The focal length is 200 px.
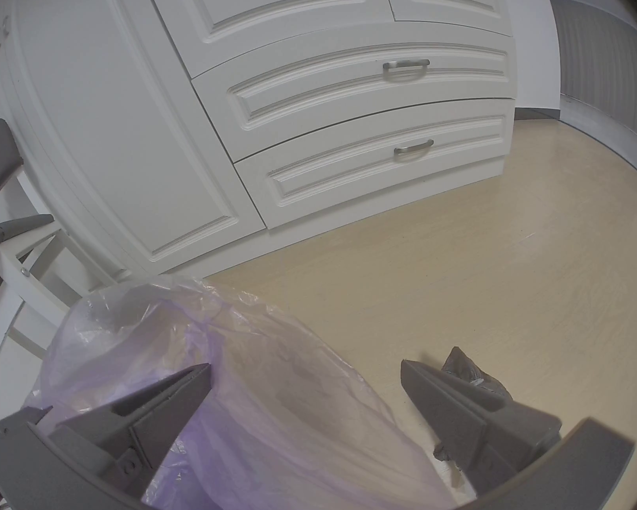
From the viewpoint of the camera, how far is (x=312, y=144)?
1.276 ft

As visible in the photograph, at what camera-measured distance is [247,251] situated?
0.551m

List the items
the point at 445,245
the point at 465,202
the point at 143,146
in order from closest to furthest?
the point at 143,146
the point at 445,245
the point at 465,202

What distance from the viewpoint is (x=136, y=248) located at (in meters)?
0.431

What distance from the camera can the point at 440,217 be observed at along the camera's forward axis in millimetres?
489

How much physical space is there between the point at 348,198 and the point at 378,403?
431 mm

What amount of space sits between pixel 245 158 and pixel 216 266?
336mm

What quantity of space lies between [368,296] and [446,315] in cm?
15.0

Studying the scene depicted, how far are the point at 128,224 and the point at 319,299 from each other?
0.512m

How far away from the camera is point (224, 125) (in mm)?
322

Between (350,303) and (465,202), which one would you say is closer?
(350,303)

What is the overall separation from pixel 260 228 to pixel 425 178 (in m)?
0.460

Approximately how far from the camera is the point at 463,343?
0.277 m

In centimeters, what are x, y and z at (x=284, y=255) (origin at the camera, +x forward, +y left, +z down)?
(55.1, 9.3, 0.0)

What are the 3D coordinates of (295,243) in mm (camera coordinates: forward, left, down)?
(571, 65, -33)

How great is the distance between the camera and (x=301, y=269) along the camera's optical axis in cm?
49.4

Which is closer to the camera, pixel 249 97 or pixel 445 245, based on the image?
pixel 249 97

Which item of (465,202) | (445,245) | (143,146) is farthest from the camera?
(465,202)

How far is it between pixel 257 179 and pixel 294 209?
0.114 m

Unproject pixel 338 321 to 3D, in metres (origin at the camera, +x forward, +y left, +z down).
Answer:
(0.373, -0.040, 0.124)

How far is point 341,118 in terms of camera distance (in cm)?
36.4

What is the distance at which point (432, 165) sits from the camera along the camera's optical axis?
0.473 m

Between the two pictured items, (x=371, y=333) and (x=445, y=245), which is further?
(x=445, y=245)
